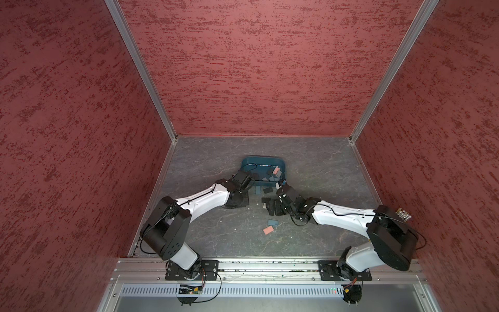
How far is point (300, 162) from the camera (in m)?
1.109
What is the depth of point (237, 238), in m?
0.839
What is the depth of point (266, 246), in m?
0.816
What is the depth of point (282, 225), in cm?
87.7
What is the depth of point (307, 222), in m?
0.633
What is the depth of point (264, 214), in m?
0.908
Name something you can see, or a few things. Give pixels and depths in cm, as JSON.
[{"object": "aluminium front rail", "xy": [230, 270], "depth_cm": 76.9}, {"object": "pink eraser", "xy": [269, 229], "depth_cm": 85.4}]
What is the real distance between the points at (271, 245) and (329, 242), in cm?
25.5
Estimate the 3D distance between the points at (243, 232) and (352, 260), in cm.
44.4
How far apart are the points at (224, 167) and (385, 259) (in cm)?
81.4
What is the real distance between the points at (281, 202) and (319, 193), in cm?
38.0
